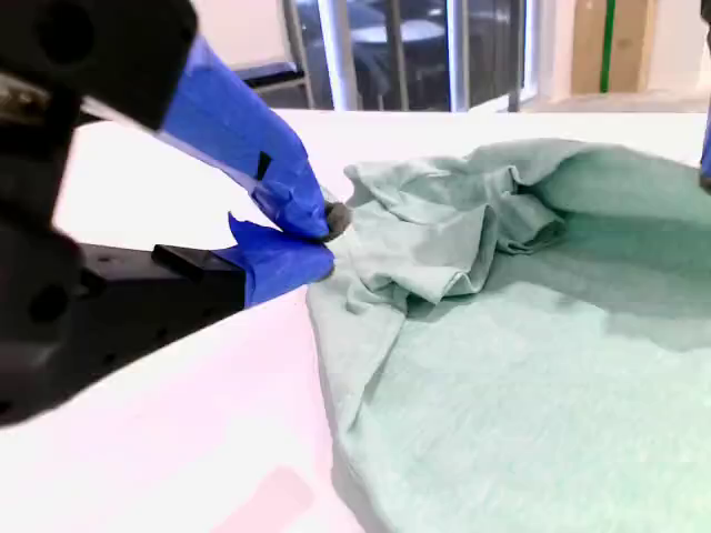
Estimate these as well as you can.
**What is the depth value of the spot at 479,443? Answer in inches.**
7 in

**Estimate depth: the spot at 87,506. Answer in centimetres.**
17 cm

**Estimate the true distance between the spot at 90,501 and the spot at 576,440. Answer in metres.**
0.17 m

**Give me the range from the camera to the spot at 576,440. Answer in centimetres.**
17 cm

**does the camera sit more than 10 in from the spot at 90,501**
no

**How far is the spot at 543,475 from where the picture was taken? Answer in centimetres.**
16 cm

